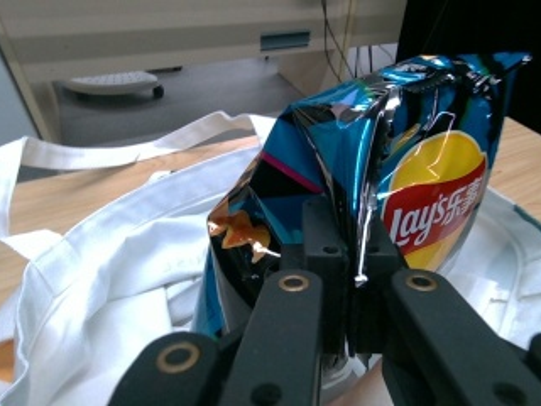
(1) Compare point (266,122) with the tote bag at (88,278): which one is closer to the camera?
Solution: The tote bag at (88,278)
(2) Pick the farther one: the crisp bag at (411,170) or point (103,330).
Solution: Point (103,330)
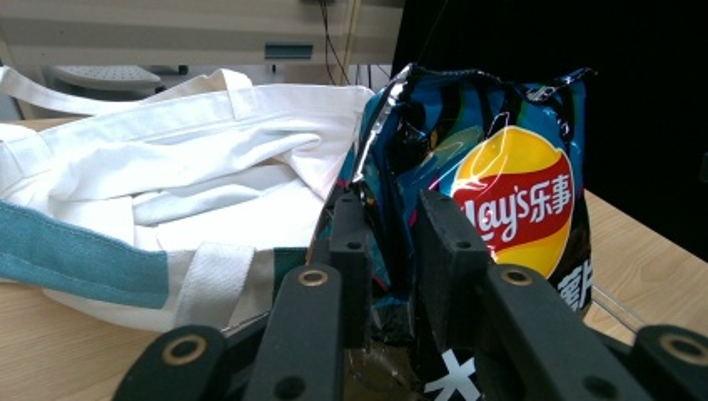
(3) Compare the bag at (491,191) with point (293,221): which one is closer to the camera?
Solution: The bag at (491,191)
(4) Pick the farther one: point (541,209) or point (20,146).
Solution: Point (20,146)
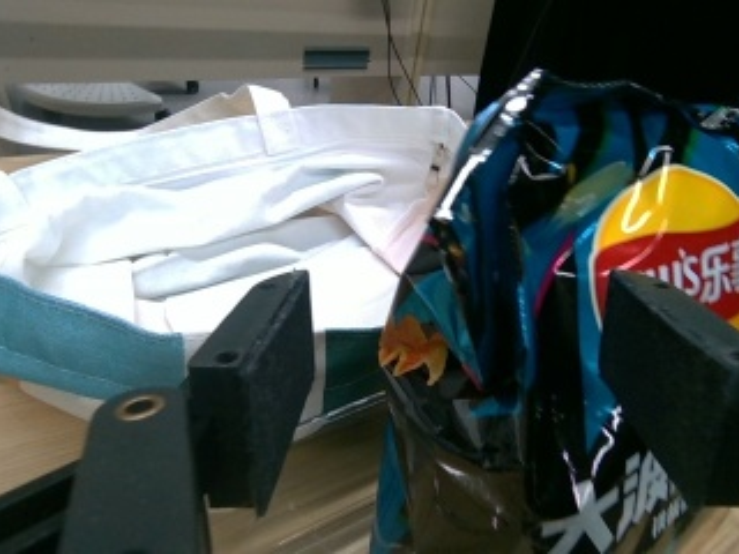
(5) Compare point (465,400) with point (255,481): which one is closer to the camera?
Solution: Point (255,481)
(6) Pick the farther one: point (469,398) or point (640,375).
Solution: Point (469,398)
